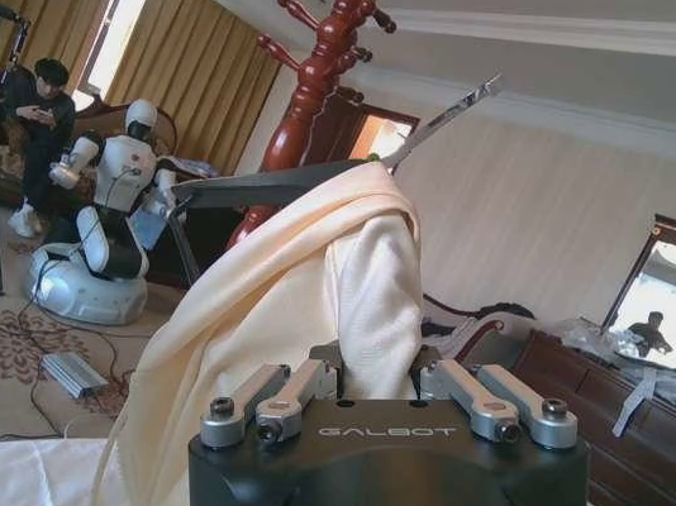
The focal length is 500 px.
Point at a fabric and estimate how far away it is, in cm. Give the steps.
Location: (193, 58)
Opposite edges: (129, 42), (263, 102)
Size in pixels = √((263 − 129)² + (102 − 42)²) = 147 px
Actual size ≈ 144.1 cm
Depth = focal length × actual size ÷ size in pixels = 500 × 144.1 ÷ 147 = 490.1 cm
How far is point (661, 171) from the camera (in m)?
3.348
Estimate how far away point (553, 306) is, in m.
3.609
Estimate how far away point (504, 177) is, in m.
4.153
